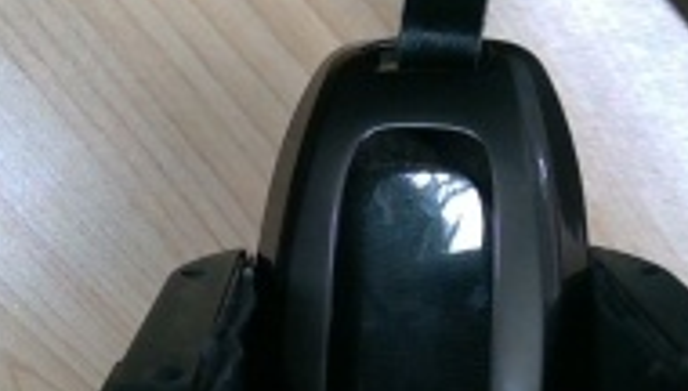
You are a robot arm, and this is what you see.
From the viewpoint of this shot, is point [349, 352] under 0.15 metres away? (Y/N) Y
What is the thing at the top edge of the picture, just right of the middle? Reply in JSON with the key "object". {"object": "black strap"}
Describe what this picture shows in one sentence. A dark, glossy, rounded object with a black strap at its top sits between two black gripper fingers above a light wood-grain surface.
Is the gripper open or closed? Open, around an object
Please give distance of point [38, 389] from the glossy black oval fob near [410, 266]. (in metres) Round it. About 0.16 metres.
i need the depth for point [472, 269]
(in metres) Round it. I'd say 0.09 metres.
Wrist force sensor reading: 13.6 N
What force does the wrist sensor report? 13.6 N
